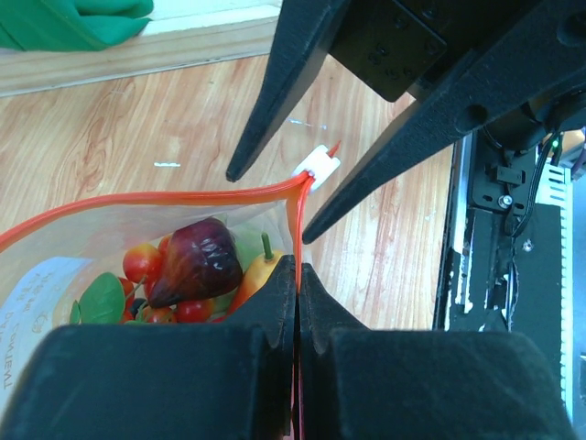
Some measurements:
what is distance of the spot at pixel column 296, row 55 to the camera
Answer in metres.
0.116m.
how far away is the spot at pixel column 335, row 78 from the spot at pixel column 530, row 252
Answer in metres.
0.283m.
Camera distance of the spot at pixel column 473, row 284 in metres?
0.357m.
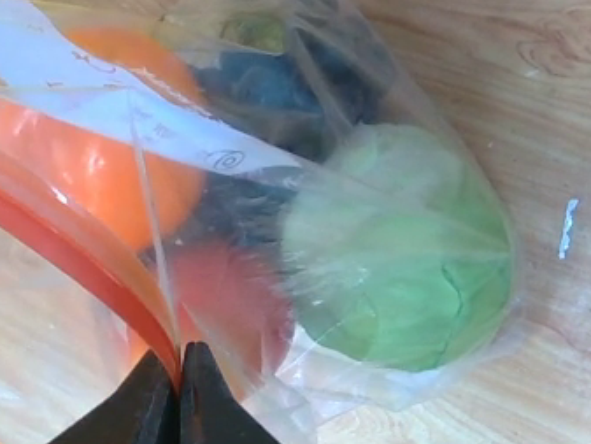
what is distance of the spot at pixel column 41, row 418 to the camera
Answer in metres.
0.404m.
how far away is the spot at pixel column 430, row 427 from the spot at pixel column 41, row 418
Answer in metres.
0.236m.
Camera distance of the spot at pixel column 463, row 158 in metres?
0.302m.
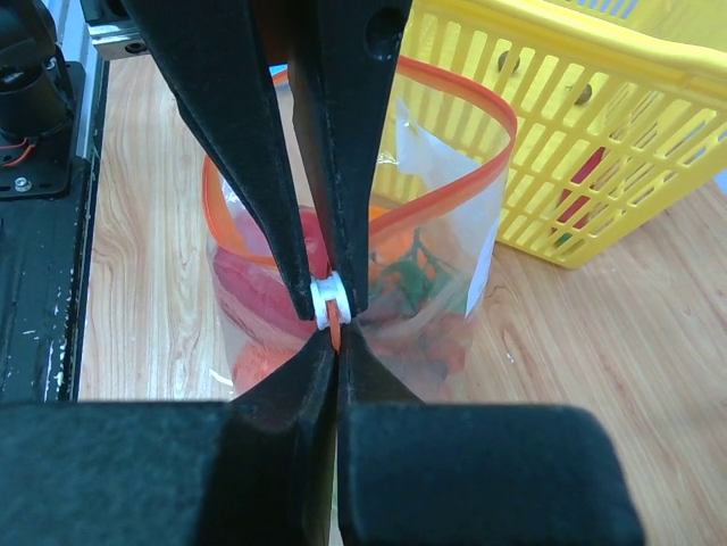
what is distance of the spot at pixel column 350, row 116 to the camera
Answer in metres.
0.090m.
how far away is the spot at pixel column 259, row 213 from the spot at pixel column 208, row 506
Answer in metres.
0.077m.
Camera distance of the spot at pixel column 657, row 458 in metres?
0.357m.
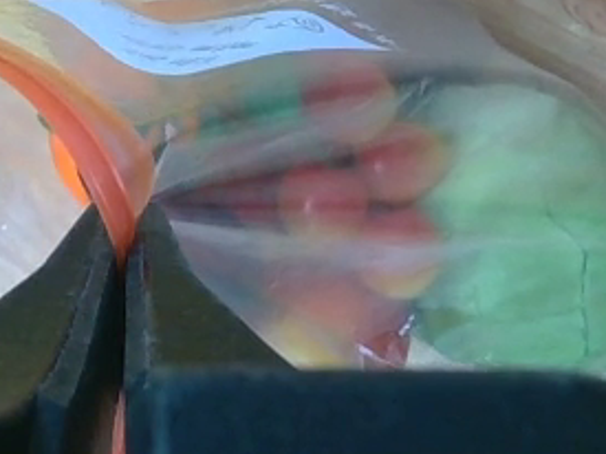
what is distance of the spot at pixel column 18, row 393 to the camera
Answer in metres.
0.069m.
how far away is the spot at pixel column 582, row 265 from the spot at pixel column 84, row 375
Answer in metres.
0.275m.
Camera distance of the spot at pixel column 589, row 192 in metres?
0.321m.
